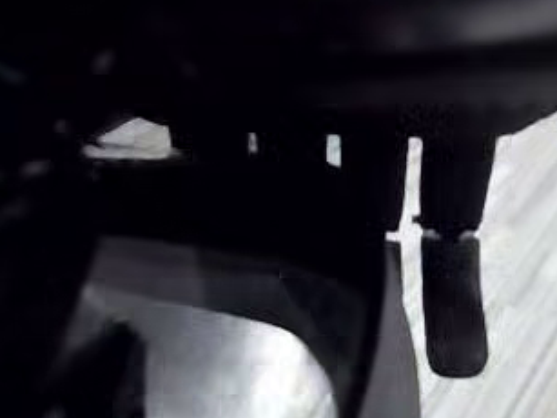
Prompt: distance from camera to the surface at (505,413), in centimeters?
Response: about 66.7 centimeters

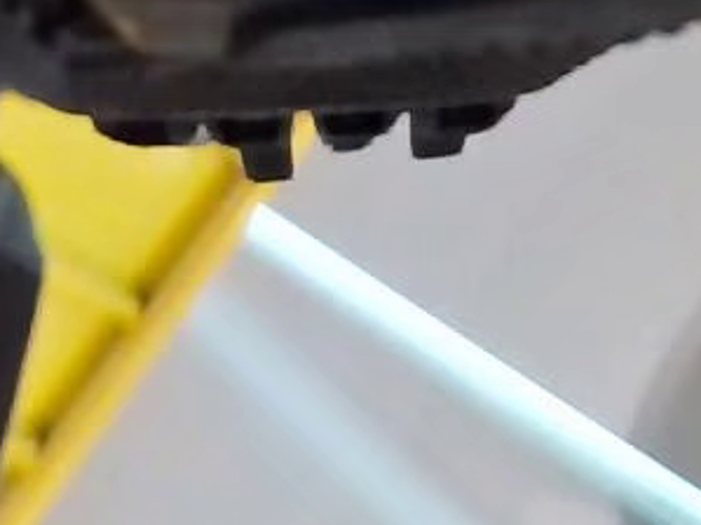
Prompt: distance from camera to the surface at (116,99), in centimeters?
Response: about 6.1 centimeters

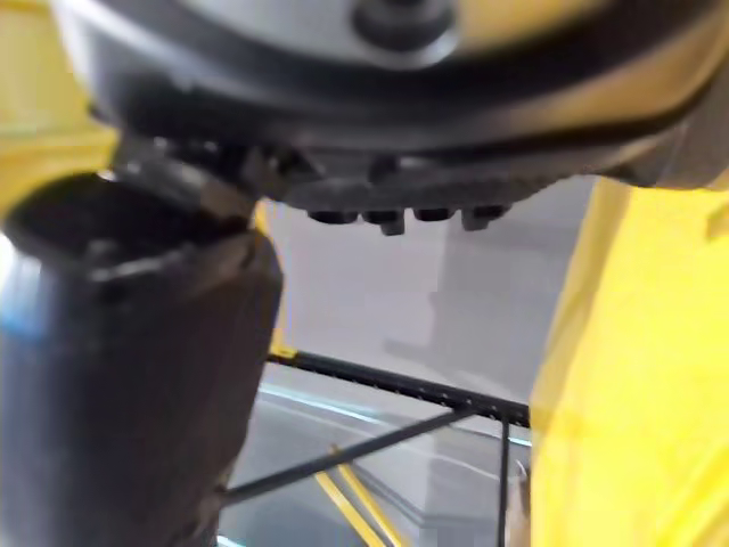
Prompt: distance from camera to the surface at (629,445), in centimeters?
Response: about 29.5 centimeters

